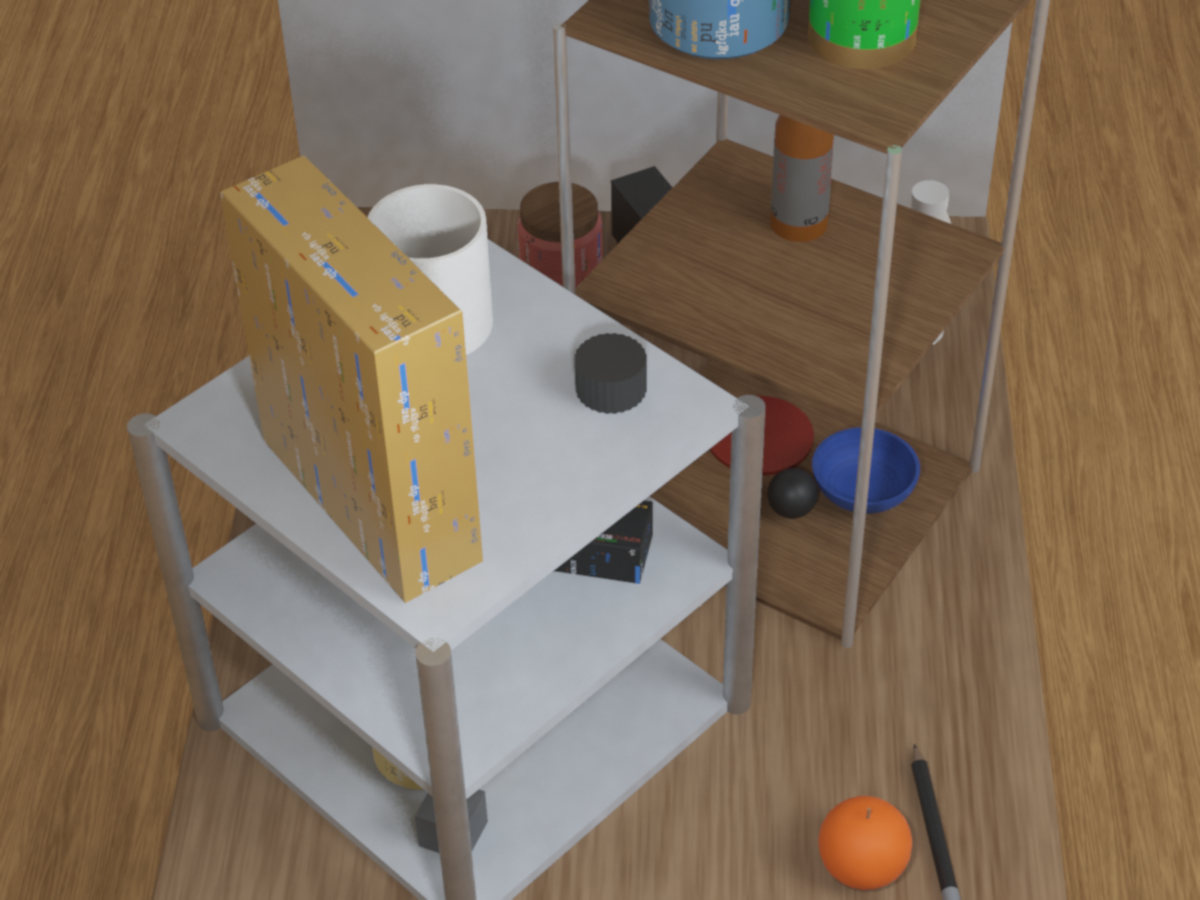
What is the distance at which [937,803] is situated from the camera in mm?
1597

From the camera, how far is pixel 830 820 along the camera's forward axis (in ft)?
5.02

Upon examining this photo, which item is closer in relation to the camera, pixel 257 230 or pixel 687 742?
pixel 257 230

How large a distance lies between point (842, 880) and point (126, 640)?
1.37 m

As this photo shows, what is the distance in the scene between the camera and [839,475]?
1.81 meters

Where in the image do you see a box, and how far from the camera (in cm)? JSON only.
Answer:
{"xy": [357, 375], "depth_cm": 122.1}

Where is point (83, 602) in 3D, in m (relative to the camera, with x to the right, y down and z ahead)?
(-0.626, 0.185, 2.727)

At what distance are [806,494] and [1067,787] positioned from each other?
0.91 metres

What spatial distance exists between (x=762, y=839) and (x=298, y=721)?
1.144 feet

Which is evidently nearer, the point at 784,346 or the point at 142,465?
the point at 142,465

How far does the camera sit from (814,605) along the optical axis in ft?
5.64

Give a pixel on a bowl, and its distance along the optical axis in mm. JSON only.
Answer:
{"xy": [886, 469], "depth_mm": 1808}

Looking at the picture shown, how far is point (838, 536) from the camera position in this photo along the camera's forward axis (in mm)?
1767

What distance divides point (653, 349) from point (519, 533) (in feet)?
0.60

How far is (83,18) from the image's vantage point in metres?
3.58

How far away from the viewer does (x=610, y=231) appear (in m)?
2.04

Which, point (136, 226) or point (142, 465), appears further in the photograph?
point (136, 226)

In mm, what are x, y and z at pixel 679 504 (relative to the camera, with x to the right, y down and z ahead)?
(63, 43, 1794)

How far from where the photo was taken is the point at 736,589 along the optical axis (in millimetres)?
1554
